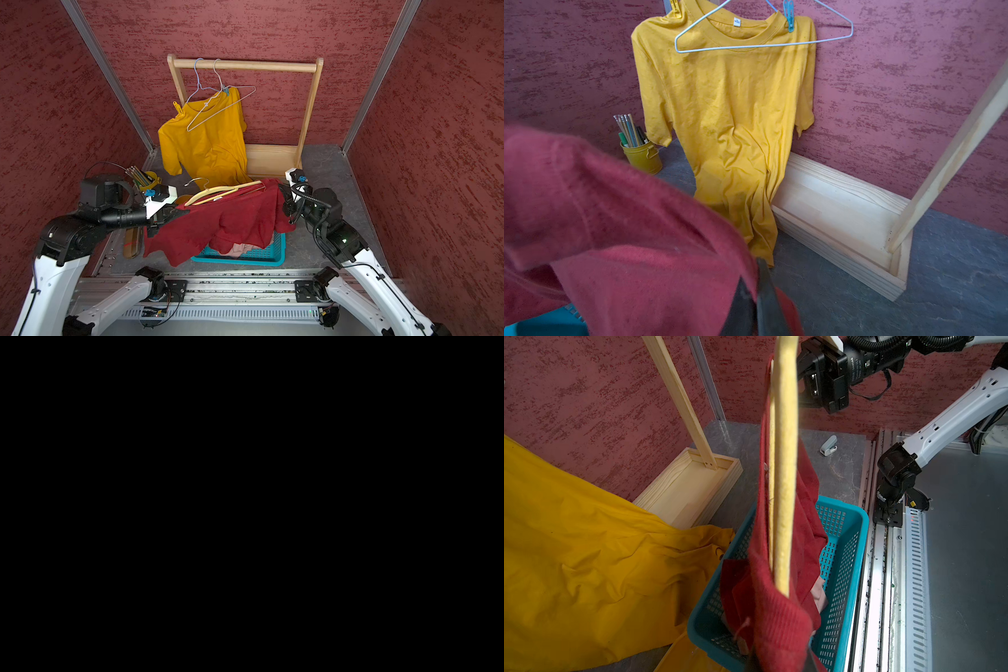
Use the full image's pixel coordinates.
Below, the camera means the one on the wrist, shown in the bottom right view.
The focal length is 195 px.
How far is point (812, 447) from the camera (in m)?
0.749
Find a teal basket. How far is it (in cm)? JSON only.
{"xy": [843, 546], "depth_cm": 48.9}
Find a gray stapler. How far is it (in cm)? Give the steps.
Location: (828, 445)
Edges: (822, 454), (837, 439)
Size in pixels = √((837 - 822)² + (454 - 439)²) = 21 px
Real size ≈ 7.2 cm
Distance from the camera = focal length · real size / size in pixels = 195 · 7.2 / 21 = 66.9 cm
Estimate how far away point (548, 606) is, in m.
0.313
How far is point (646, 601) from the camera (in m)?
0.433
